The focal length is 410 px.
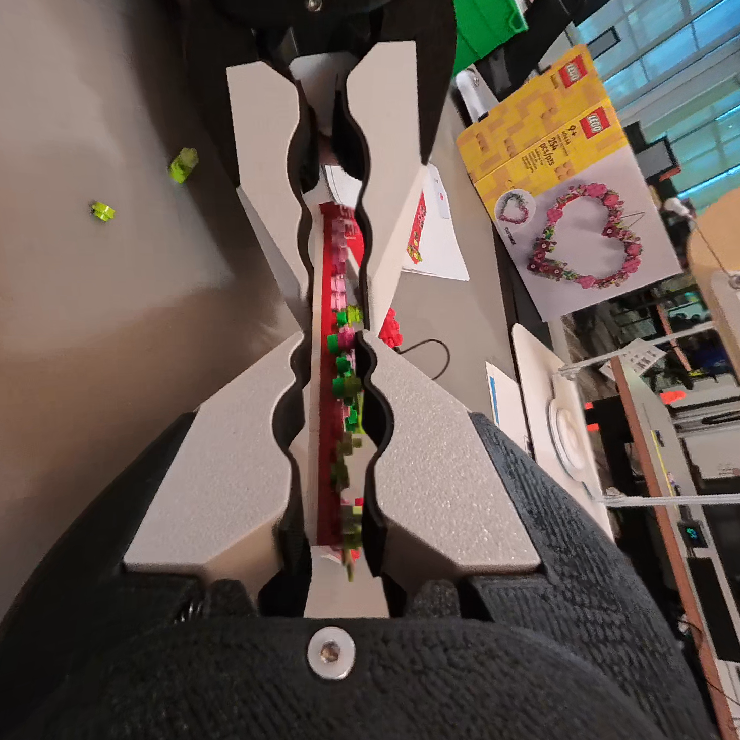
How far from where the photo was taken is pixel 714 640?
120.8cm

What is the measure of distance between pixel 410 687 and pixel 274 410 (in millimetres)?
61

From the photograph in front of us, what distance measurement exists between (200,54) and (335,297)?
9.8 cm

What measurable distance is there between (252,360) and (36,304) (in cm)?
7.9

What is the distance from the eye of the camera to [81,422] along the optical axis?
11.8cm

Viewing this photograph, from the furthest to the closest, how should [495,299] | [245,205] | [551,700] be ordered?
[495,299] > [245,205] > [551,700]

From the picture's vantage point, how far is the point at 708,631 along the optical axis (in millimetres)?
1199

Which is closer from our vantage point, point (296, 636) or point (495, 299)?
point (296, 636)

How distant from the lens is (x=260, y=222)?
0.482ft

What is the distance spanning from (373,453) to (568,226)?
0.388m

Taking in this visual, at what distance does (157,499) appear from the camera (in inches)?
2.80

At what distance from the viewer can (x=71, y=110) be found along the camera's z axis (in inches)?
5.72

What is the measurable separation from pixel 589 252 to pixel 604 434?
1356mm

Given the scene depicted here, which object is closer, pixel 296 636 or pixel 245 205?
pixel 296 636

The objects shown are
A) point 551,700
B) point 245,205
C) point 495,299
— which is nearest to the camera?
point 551,700

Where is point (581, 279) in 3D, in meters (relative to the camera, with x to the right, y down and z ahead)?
(0.237, -0.104, 0.489)

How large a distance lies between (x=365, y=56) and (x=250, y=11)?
0.137 feet

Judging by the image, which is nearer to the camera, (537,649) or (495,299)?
(537,649)

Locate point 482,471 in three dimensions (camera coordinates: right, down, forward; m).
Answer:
(0.022, 0.020, 0.083)

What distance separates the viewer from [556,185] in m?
0.457

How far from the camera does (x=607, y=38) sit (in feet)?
12.321

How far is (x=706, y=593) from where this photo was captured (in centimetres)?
126.0

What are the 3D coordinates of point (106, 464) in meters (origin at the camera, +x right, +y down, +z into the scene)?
(-0.083, 0.029, 0.120)
